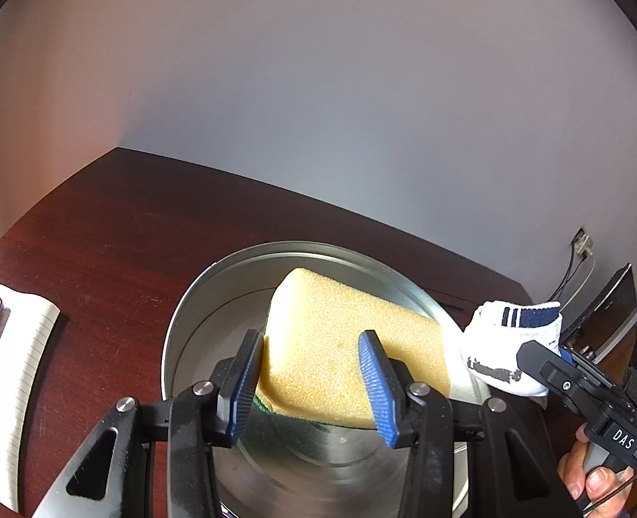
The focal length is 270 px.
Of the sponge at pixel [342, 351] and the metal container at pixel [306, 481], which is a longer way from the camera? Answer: the metal container
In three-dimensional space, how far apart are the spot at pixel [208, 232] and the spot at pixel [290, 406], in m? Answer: ~0.271 m
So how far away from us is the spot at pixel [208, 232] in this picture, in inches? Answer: ~12.5 in
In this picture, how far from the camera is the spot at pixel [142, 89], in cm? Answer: ~34.2 cm
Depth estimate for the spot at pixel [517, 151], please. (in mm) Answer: ~456 mm
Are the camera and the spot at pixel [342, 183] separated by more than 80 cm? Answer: no
